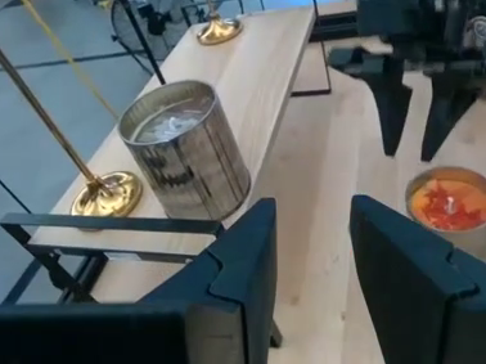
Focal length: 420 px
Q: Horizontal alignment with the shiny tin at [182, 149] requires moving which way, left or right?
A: left
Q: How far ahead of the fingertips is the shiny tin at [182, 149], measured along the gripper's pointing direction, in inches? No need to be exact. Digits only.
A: 6
